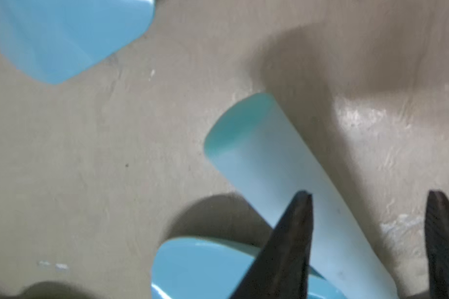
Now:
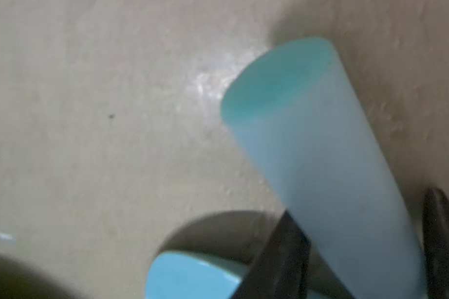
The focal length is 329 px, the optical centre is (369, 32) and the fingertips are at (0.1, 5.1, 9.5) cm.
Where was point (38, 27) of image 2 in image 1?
[79, 114]
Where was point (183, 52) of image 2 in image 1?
[166, 117]
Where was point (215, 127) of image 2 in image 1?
[192, 163]
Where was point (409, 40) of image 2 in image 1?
[299, 89]
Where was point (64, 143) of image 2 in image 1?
[98, 188]
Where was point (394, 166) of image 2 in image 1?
[325, 168]
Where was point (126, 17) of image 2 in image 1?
[130, 100]
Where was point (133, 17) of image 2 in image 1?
[134, 99]
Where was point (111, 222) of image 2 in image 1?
[132, 244]
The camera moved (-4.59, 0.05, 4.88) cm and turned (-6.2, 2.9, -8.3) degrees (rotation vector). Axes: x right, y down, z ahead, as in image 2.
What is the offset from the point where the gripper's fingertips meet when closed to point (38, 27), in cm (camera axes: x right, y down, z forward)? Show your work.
In image 1: (79, 114)
Lens distortion: small
Corrected for the turn = (79, 114) rotated by (6.2, -2.9, 8.3) degrees = (46, 35)
Shift in x = 46 − 38 = 8 px, too small to triangulate
Depth by eye ≈ 8.4 cm
Right of the camera = (x − centre x) × depth / focal length = (38 − 369) × 8.4 / 329 = -8.5 cm
Down from the camera = (y − centre y) × depth / focal length = (27 − 32) × 8.4 / 329 = -0.1 cm
From the fingertips = (right, down, depth) − fingertips = (-8.5, -0.1, 8.4) − (0.1, 5.1, 9.5) = (-8.6, -5.2, -1.1) cm
Between the fingers? no
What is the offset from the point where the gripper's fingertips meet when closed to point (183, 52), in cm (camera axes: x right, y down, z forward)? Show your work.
In image 1: (166, 117)
Lens distortion: small
Corrected for the turn = (166, 117) rotated by (6.2, -2.9, 8.3) degrees = (138, 51)
Shift in x = 138 − 183 = -45 px
Pixels from centre = 138 − 369 = -231 px
Depth = (focal length × move right − pixels from centre × move ahead) / shift = (329 × (-4.59) − (-231) × 4.88) / (-45) = (-1510.11 − (-1127.28)) / (-45) = -382.83 / (-45) = 8.5 cm
Right of the camera = (x − centre x) × depth / focal length = (183 − 369) × 8.5 / 329 = -4.8 cm
Down from the camera = (y − centre y) × depth / focal length = (52 − 32) × 8.5 / 329 = 0.5 cm
From the fingertips = (right, down, depth) − fingertips = (-4.8, 0.5, 8.5) − (0.1, 5.1, 9.5) = (-4.9, -4.6, -1.0) cm
Between the fingers? no
